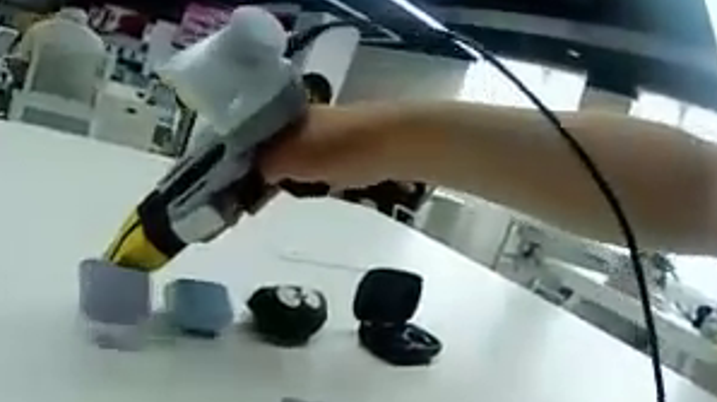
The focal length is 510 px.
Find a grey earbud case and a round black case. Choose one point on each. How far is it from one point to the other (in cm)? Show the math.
Grey earbud case: at (109, 292), depth ≈ 32.7 cm
Round black case: at (285, 316), depth ≈ 40.6 cm
Gap in the image plane ≈ 12.0 cm
Depth gap = 40.6 − 32.7 = 7.9 cm
Distance = √(gap in the image plane² + depth gap²) = √(12.0² + 7.9²) = 14.4 cm
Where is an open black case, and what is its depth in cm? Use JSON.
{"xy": [398, 311], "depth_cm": 49.1}
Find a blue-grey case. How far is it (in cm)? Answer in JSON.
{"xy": [198, 306], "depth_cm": 36.9}
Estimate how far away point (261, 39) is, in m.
0.277
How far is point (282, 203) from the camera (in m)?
1.036
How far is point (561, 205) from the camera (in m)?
0.294
